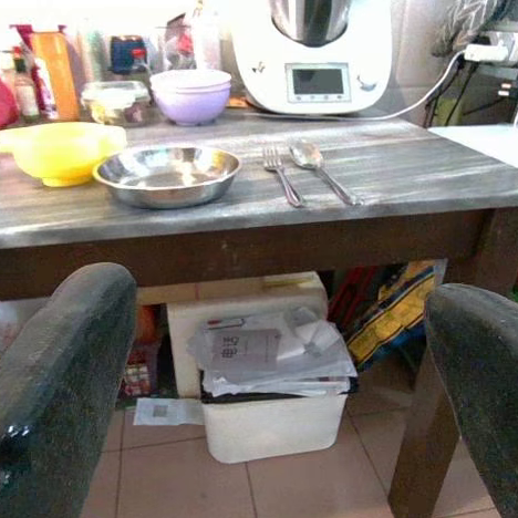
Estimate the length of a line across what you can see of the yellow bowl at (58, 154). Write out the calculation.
True size ≈ 11.9 cm
Edges: (14, 159), (122, 148)
Size in pixels = √((122 − 14)² + (159 − 148)²) = 109 px
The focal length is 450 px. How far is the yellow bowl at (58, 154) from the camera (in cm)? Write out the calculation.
Depth = focal length × true size ÷ size in pixels = 450 × 11.9 ÷ 109 = 49.1 cm
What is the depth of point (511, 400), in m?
0.071
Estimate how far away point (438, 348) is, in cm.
9.7
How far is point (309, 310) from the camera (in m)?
1.076
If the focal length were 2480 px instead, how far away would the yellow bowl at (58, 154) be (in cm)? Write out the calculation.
Depth = focal length × true size ÷ size in pixels = 2480 × 11.9 ÷ 109 = 270.8 cm
